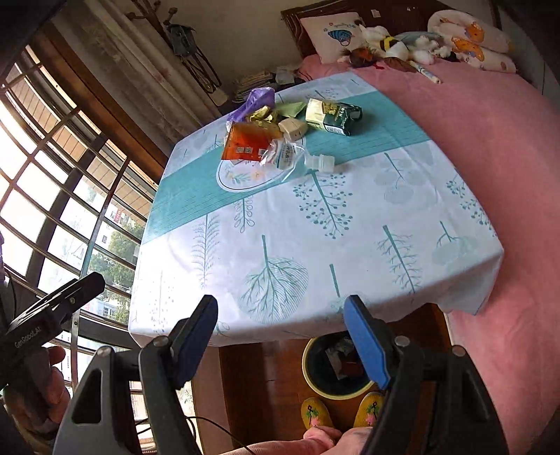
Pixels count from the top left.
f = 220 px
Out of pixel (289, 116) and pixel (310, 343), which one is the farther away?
Pixel (310, 343), by depth.
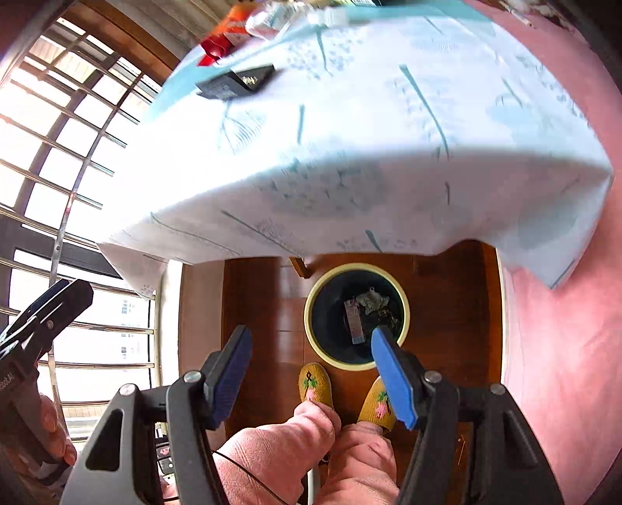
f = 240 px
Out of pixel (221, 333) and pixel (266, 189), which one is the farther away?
Pixel (221, 333), by depth.
